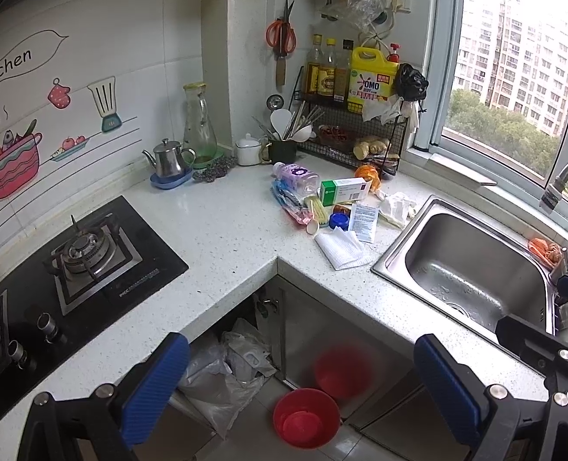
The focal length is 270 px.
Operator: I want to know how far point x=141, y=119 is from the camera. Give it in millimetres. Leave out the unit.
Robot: 653
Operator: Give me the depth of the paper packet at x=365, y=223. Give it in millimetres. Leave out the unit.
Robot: 544
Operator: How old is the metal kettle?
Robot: Can't tell from the photo.
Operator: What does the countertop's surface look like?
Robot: It is white with fine dark speckles.
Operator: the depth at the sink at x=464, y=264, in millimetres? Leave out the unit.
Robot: 646
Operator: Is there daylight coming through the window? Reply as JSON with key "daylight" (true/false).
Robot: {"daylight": true}
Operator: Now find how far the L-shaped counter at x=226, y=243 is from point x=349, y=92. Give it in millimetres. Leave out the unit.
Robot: 563
